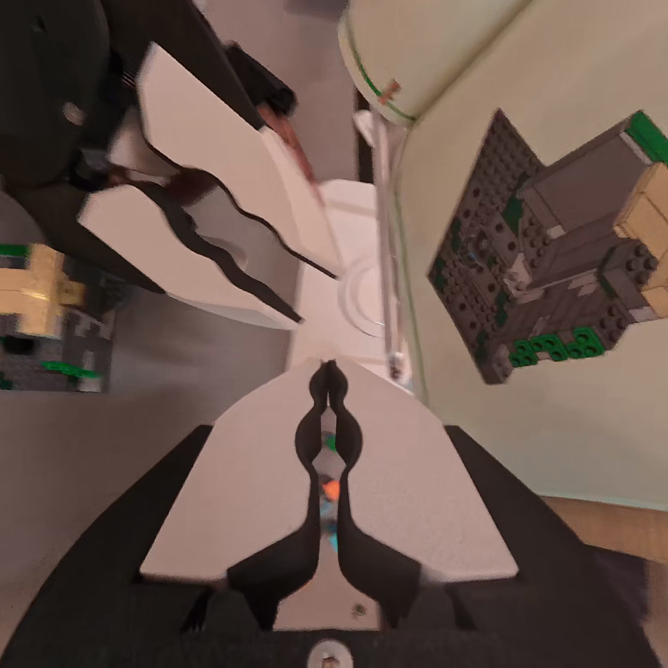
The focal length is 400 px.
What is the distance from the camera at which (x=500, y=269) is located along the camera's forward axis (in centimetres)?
16.9

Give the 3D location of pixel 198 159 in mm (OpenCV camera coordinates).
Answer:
(-48, -59, 148)

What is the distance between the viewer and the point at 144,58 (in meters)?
0.141

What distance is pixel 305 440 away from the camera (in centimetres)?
9.2

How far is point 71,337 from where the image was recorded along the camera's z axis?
305mm

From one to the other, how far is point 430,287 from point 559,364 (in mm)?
76

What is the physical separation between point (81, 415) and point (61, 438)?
2.6 centimetres

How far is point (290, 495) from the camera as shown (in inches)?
2.88

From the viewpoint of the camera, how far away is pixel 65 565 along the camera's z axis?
60 millimetres

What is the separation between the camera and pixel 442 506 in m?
0.071

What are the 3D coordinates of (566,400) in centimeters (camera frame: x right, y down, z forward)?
(8.3, 2.5, 14.0)

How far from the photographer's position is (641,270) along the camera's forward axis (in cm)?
12.5

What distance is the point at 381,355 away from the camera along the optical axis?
1.262ft

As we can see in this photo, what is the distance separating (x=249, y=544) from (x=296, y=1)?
0.565 metres

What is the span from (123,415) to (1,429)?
4.12 inches

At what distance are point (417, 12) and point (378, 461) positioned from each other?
0.202 m

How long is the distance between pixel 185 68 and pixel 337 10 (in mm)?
429

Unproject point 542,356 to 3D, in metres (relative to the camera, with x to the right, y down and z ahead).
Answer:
(0.078, 0.010, 0.149)
